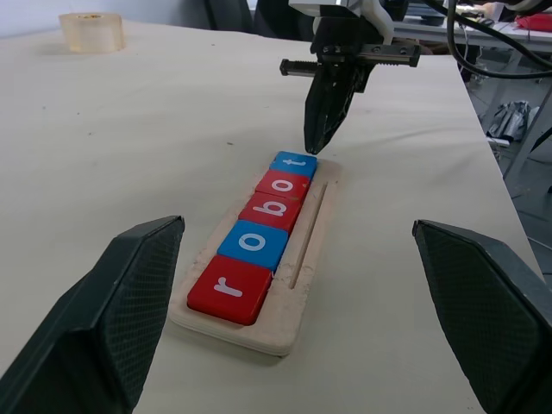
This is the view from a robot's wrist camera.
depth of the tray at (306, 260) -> Approximately 17.0 centimetres
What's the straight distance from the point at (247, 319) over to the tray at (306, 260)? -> Approximately 4.4 centimetres
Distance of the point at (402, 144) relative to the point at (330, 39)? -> Approximately 11.1 centimetres
